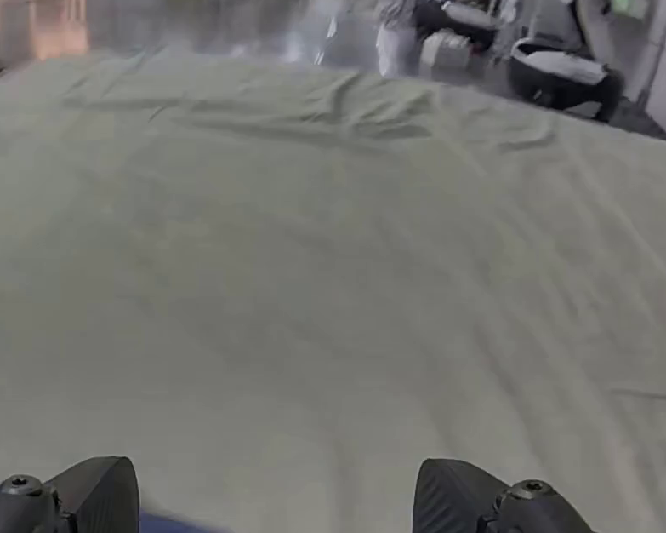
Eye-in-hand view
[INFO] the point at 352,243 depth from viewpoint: 44.4 cm
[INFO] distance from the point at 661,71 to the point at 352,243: 339.7 cm
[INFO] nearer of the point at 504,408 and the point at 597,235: the point at 504,408
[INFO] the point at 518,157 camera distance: 69.1 cm
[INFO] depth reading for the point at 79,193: 44.4 cm
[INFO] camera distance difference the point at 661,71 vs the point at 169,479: 241.5 cm
